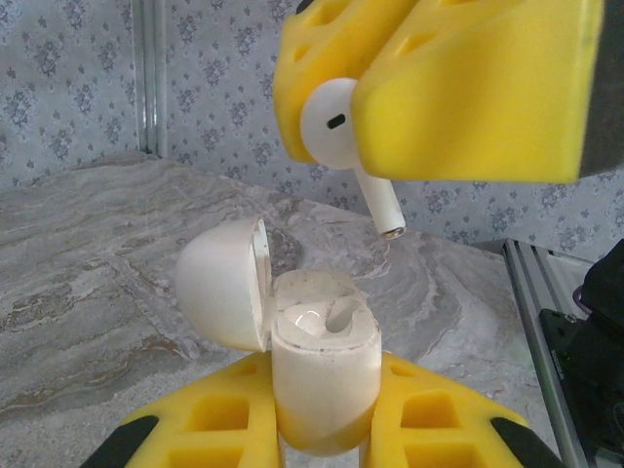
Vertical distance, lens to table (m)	0.27
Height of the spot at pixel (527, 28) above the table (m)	0.28
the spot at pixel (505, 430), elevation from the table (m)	0.23
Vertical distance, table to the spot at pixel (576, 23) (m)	0.28
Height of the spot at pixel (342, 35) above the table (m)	0.27
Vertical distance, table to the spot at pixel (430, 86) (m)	0.27
